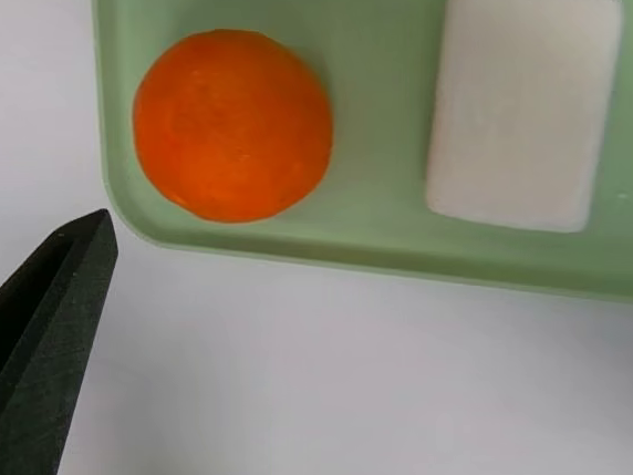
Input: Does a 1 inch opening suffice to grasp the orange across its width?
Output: no
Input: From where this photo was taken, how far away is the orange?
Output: It's roughly 9.6 inches from the lens.
